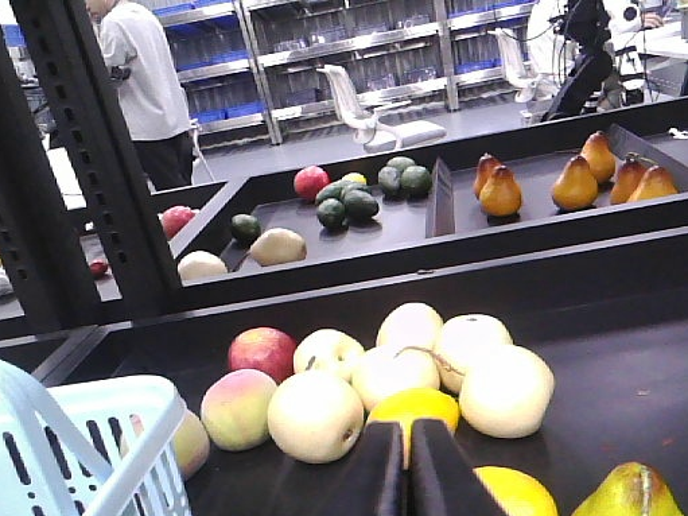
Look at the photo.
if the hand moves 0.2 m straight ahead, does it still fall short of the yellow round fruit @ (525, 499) Yes.
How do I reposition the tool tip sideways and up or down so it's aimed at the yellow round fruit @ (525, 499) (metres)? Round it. right: 0.08 / down: 0.21
